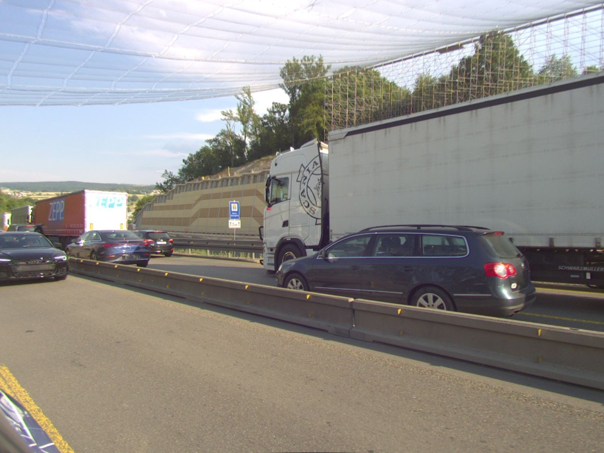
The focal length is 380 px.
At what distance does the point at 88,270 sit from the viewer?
12.5 m

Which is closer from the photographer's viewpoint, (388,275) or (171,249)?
(388,275)

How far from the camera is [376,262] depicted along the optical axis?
19.3 feet

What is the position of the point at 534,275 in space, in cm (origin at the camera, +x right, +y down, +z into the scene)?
(284, 57, 449)

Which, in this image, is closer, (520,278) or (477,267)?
(520,278)

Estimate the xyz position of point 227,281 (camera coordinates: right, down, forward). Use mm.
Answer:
(-2090, 1513, 10694)

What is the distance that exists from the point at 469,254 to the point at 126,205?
25.1 meters

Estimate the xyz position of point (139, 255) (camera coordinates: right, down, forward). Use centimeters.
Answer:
(-584, 100, 1385)

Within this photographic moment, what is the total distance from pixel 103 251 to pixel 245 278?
5.61 m

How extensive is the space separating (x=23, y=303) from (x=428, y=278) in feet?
26.1

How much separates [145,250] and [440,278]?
11.8 meters

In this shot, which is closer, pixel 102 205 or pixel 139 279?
pixel 139 279

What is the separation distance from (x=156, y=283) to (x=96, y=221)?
18410 millimetres

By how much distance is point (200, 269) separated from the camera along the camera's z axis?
1439cm

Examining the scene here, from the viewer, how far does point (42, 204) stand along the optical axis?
32.2 meters

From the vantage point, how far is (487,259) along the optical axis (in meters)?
4.84

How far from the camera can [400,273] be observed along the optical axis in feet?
18.3

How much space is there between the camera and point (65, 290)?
371 inches

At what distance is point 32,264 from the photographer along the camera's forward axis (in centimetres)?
1146

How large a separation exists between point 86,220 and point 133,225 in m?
2.79

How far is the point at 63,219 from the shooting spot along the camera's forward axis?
27.7 meters

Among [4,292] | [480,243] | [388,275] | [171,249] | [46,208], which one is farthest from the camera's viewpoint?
[46,208]

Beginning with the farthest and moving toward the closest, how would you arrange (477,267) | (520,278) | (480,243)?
(480,243), (477,267), (520,278)
